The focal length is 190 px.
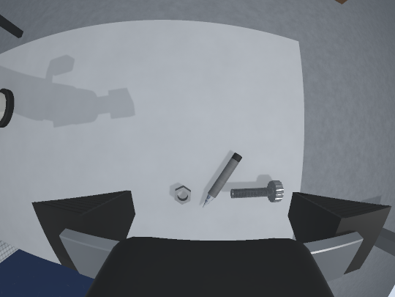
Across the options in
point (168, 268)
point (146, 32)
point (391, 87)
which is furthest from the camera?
point (391, 87)

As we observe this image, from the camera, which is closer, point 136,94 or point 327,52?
point 136,94

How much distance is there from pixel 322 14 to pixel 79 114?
1975mm

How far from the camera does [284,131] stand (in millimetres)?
314

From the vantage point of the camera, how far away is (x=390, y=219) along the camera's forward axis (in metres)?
1.298

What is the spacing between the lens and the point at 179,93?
297 millimetres

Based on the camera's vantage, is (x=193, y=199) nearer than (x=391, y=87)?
Yes

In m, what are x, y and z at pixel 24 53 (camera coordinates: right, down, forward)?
(-0.414, -0.224, 0.261)

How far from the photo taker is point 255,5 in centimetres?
106.5

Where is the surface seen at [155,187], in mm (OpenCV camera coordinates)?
(-70, 64, 299)

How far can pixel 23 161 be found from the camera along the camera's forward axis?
0.897 feet

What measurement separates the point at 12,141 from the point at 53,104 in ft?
0.501

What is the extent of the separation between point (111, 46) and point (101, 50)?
0.021m

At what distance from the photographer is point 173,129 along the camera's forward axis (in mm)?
298

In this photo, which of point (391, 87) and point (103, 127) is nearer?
point (103, 127)

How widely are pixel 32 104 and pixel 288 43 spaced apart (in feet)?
1.797

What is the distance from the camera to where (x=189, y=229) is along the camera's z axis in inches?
12.07

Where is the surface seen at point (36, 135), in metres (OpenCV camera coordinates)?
(-0.324, -0.028, 0.276)

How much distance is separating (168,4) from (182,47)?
111.6cm

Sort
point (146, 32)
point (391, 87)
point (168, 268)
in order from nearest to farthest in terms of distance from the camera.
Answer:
point (168, 268) < point (146, 32) < point (391, 87)

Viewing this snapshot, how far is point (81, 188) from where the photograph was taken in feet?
0.945

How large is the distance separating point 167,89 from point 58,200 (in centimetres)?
25.7

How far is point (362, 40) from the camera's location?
1.168m
